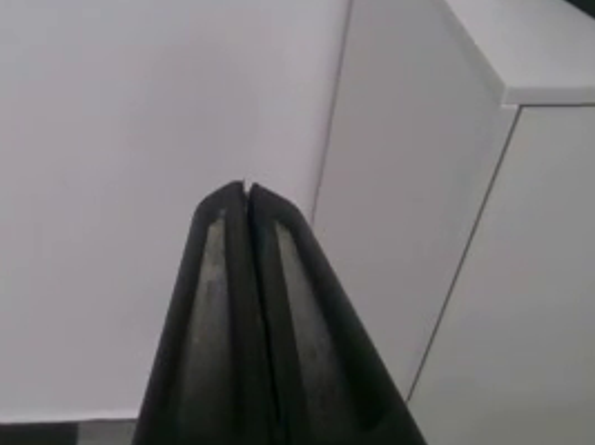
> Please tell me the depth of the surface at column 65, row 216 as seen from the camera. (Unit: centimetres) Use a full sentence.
The range from the camera to the surface at column 65, row 216 is 69.3 cm.
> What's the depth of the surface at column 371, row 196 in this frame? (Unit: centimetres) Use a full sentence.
Looking through the camera, the surface at column 371, row 196 is about 55.5 cm away.
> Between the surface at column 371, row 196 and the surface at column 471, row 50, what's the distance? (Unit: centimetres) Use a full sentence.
The 3D distance between the surface at column 371, row 196 and the surface at column 471, row 50 comes to 19.0 cm.
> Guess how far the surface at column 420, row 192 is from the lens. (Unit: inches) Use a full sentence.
The depth of the surface at column 420, row 192 is 18.1 in.
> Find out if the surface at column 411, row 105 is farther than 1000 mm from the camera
No.
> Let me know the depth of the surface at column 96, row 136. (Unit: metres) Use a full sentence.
Relative to the camera, the surface at column 96, row 136 sits at a depth of 0.638 m.
